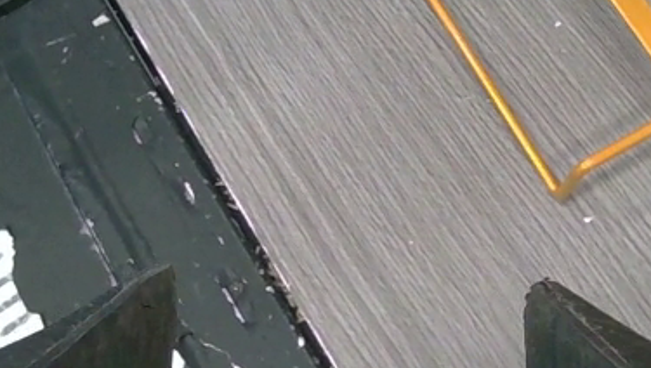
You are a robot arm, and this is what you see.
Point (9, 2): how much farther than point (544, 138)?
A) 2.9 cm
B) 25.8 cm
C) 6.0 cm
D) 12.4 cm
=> C
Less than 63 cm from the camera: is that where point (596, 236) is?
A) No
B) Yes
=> B
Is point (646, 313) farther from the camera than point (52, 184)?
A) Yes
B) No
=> B
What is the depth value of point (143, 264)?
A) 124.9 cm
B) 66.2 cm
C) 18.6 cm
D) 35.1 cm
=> D
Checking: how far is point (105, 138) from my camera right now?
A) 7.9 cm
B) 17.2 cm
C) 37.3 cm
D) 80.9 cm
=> C
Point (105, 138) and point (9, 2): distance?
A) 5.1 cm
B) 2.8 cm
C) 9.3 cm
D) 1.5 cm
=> C
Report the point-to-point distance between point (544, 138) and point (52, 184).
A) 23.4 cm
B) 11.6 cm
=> A
